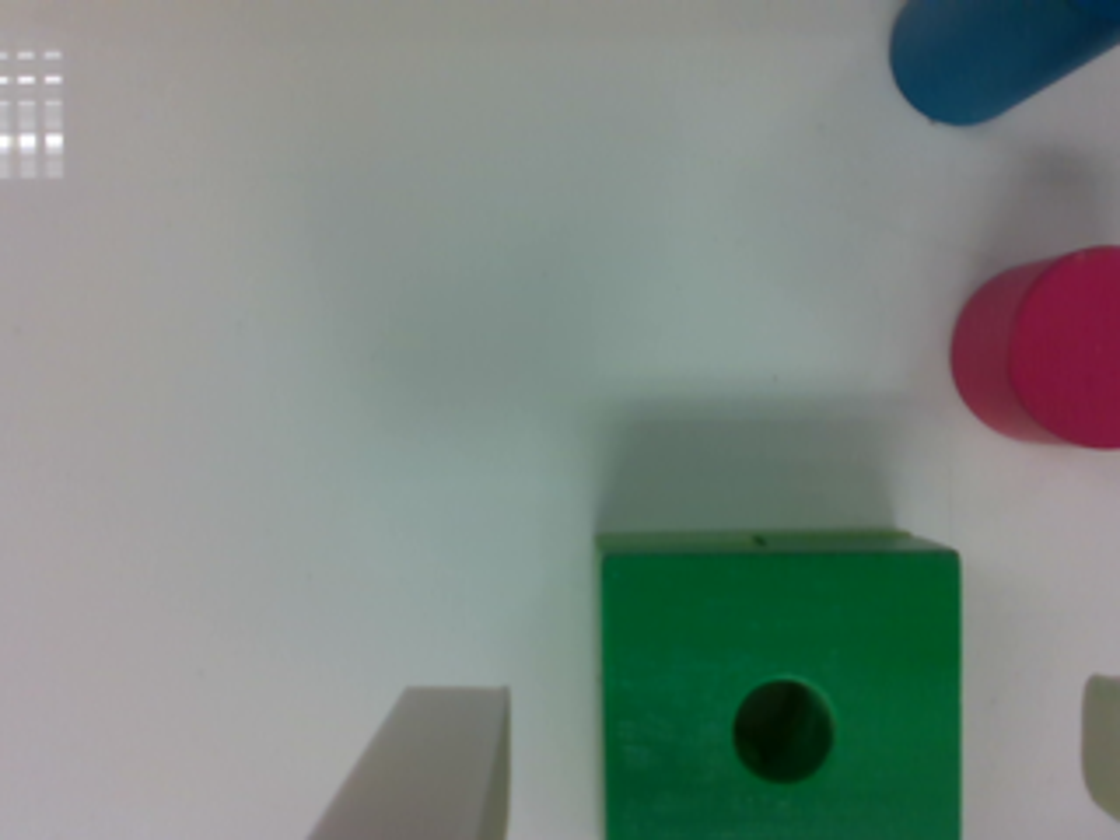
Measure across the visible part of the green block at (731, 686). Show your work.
Actual size ~ 6.0 cm
Edges: (603, 686), (960, 686)
Size in pixels = 960 - 603 = 357 px
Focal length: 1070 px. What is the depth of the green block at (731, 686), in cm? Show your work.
Depth = focal length * actual size / size in pixels = 1070 * 6.0 / 357 = 18.0 cm
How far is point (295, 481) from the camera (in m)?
0.206
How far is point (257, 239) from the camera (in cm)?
20.4
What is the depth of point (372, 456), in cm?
20.7
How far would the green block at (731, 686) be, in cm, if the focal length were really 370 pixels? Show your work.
Depth = focal length * actual size / size in pixels = 370 * 6.0 / 357 = 6.2 cm
